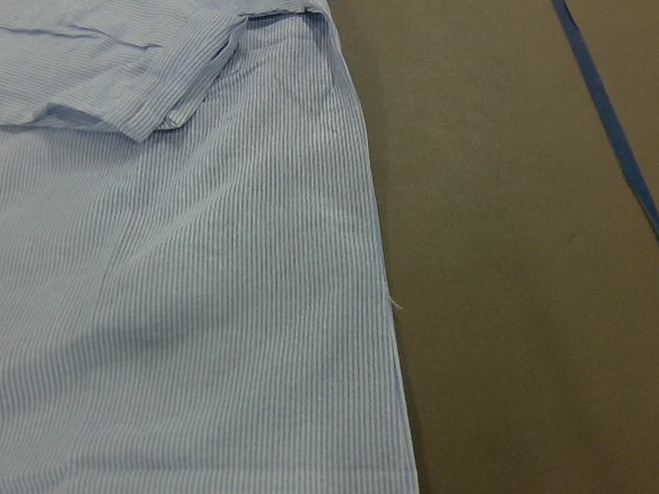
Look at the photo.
Question: Is the point at column 63, row 302 nearer the camera than the point at column 639, row 19, or is it the reverse?
Answer: the point at column 63, row 302

